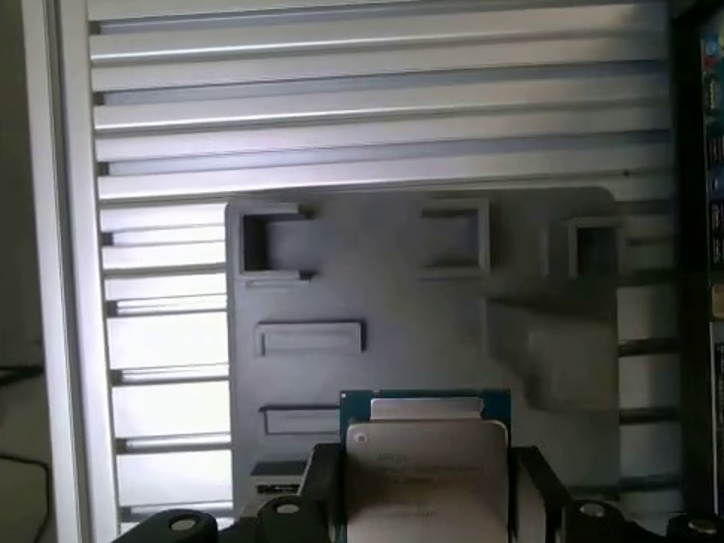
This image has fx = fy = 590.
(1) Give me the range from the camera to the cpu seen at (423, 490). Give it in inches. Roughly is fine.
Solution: about 5 inches
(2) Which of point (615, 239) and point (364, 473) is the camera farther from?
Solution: point (615, 239)
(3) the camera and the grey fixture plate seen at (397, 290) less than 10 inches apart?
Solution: no
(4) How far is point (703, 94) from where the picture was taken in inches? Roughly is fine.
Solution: about 12 inches
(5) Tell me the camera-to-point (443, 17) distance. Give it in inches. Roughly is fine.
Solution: about 13 inches
